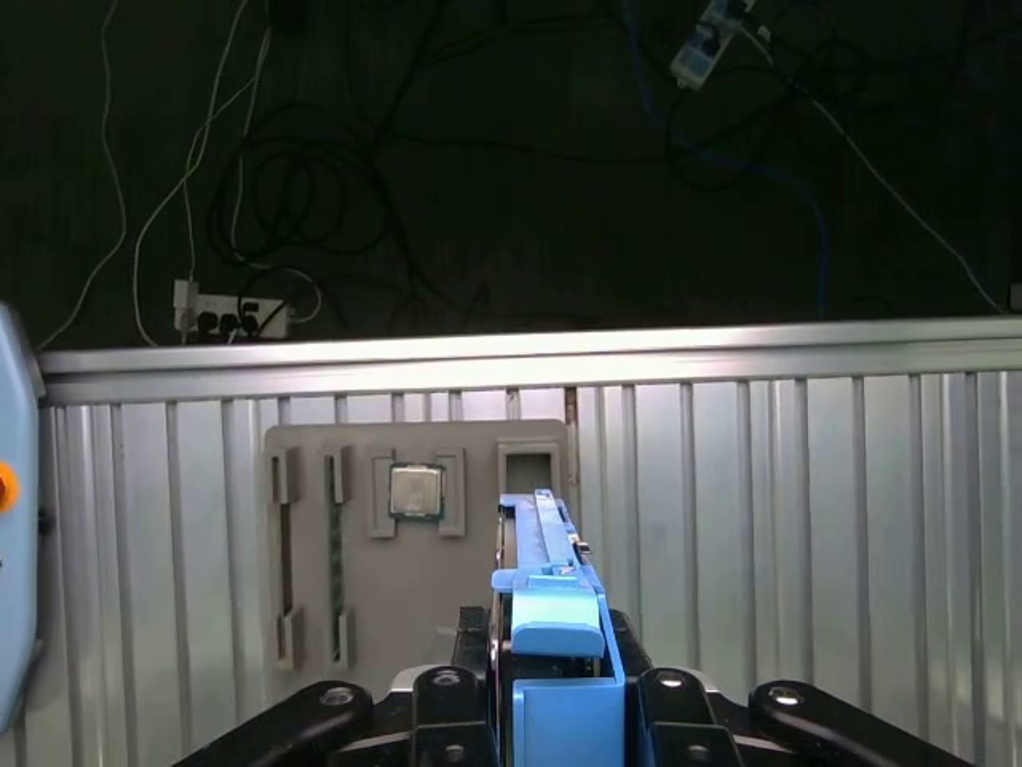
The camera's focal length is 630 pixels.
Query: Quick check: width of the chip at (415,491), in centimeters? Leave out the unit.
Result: 3.5
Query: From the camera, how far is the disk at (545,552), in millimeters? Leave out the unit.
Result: 163
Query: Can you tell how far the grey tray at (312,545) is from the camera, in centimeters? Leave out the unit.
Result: 42.8
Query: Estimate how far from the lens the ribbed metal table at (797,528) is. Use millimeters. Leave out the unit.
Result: 439
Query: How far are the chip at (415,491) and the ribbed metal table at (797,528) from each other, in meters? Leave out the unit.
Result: 0.266
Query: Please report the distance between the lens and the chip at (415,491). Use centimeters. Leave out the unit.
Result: 41.8
